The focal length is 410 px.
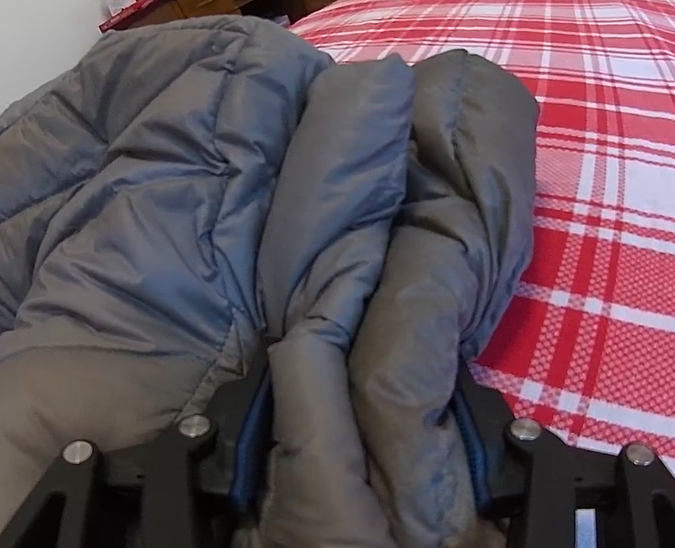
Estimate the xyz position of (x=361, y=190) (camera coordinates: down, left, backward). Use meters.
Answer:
(-0.021, -0.006, -0.100)

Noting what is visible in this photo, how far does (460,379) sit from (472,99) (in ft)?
0.282

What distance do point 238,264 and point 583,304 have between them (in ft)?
0.416

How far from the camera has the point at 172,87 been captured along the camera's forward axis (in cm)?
12.8

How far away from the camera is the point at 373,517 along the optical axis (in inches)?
2.54

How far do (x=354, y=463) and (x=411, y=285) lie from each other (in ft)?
0.138

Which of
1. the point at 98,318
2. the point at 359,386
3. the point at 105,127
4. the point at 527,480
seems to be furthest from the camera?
the point at 105,127

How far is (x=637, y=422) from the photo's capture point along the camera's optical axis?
100mm

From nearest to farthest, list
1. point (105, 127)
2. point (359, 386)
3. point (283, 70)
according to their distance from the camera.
point (359, 386), point (283, 70), point (105, 127)

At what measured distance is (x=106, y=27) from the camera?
1412 mm

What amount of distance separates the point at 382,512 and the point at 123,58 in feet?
0.666

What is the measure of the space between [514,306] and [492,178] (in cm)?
6.3

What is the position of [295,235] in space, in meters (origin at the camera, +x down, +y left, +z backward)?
(-0.010, 0.011, -0.101)

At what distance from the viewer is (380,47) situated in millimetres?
399

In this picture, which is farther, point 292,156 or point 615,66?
point 615,66

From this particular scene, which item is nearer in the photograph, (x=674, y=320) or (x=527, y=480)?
(x=527, y=480)

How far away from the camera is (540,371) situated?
12.6 cm

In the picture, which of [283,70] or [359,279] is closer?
[359,279]

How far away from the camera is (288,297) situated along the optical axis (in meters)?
0.101

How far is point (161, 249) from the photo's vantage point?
10.8cm

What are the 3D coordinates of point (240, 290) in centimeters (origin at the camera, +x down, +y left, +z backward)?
(0.5, 2.7, -11.1)

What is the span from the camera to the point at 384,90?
0.346ft

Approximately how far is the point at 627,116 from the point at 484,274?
210mm
